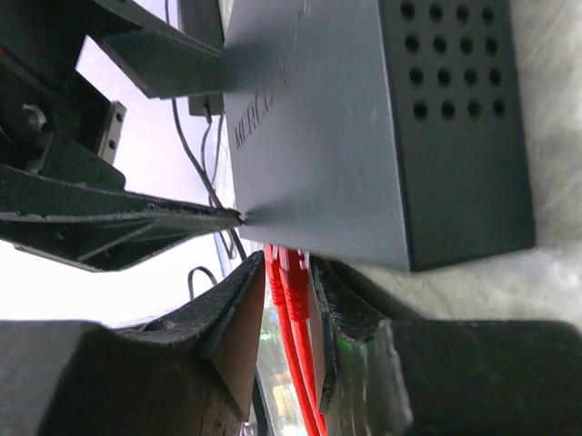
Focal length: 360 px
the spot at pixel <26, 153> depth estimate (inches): 6.7
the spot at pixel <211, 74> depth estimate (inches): 8.2
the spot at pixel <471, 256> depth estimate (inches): 2.2
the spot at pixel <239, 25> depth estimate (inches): 5.7
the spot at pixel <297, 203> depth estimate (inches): 3.9
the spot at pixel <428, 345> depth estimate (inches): 1.3
